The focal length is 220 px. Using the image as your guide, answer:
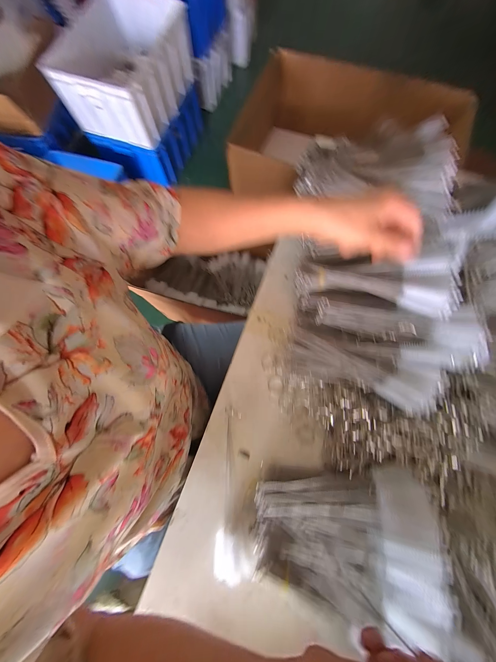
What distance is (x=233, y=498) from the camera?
0.298 meters

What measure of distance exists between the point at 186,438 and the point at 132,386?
0.144m

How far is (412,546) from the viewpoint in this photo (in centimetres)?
23.0

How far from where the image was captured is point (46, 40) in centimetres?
117.8

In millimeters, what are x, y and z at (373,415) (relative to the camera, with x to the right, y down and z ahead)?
(170, 114, 292)

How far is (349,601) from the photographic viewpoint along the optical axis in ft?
0.790

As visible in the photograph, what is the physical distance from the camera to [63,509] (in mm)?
144

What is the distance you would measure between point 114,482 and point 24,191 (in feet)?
0.781

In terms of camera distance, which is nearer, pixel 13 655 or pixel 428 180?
pixel 13 655

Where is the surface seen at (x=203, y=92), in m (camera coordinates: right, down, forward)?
(-0.300, -1.603, 1.458)

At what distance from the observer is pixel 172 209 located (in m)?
0.278

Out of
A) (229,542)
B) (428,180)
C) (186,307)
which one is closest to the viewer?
(229,542)

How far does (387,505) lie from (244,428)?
0.193 meters

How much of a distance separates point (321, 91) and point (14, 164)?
1.066 metres

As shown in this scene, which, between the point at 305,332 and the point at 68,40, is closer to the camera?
the point at 305,332

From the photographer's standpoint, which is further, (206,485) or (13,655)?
(206,485)

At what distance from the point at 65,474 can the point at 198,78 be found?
2.082 m

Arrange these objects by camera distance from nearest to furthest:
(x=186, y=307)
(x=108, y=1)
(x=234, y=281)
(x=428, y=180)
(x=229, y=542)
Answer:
(x=229, y=542), (x=428, y=180), (x=186, y=307), (x=234, y=281), (x=108, y=1)

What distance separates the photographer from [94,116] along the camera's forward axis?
103.4 cm

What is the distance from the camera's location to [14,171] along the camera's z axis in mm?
155

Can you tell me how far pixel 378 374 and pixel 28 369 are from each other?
1.178ft

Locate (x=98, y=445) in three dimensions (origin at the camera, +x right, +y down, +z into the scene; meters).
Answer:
(-0.122, 0.093, 0.176)

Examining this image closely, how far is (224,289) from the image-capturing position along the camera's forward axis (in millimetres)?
854
